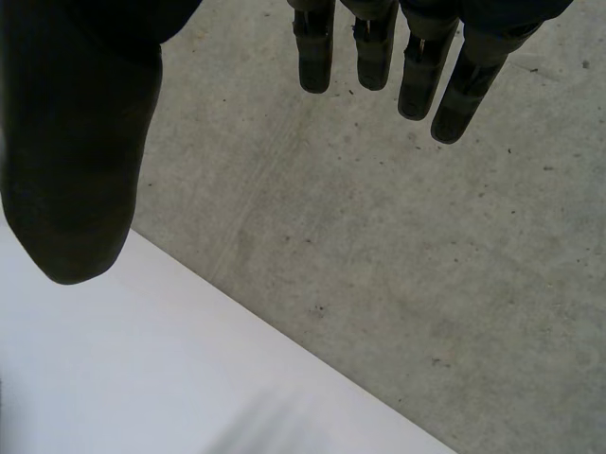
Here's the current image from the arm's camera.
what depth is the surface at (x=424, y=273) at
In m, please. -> Looks like 0.597 metres.
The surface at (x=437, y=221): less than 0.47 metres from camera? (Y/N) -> N
